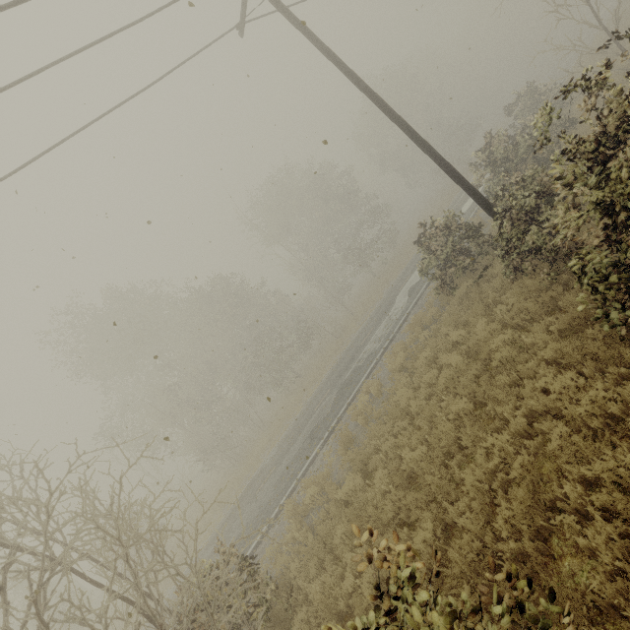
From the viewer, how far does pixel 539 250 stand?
8.60m

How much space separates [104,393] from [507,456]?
3076 cm

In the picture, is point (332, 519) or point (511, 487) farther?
point (332, 519)

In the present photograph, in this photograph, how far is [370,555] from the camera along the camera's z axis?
10.5ft

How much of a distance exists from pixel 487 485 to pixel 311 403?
48.1 feet

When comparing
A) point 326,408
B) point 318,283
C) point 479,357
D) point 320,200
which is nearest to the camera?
point 479,357

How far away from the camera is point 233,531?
1441 cm

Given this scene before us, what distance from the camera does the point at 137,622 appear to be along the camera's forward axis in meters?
4.44

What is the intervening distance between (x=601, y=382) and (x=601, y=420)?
791 millimetres

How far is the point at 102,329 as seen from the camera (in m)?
25.8

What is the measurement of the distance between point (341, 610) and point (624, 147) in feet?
31.0

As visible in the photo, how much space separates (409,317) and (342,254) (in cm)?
1831

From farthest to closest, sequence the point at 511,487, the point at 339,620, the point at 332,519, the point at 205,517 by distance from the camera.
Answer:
the point at 205,517, the point at 332,519, the point at 339,620, the point at 511,487

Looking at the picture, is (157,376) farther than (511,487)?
Yes

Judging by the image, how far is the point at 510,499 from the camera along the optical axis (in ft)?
17.6

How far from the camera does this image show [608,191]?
4.74 meters

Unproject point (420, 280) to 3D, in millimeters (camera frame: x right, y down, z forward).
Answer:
(6430, -2123, 19141)

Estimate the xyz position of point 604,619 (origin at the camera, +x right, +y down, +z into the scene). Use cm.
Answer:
(326, 343, 355)

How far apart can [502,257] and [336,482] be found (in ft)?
28.8

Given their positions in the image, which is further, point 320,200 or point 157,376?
point 320,200

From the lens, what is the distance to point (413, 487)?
24.8 ft
